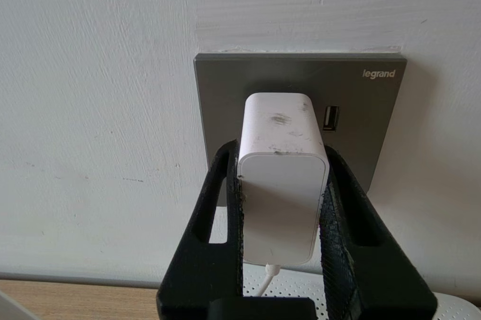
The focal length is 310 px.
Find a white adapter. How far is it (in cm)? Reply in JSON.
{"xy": [282, 160], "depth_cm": 9.8}
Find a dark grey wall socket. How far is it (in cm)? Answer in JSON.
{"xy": [348, 82], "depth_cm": 12.3}
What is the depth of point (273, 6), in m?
0.115
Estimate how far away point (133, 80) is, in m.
0.139
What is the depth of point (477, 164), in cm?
15.4
